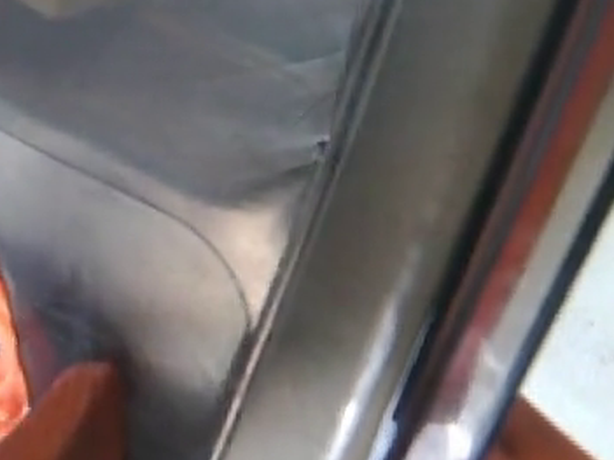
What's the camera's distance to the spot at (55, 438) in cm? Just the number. 9.3
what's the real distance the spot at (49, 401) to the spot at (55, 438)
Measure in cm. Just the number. 1.0
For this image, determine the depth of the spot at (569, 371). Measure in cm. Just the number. 18.8
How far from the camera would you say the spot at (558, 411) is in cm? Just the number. 19.3
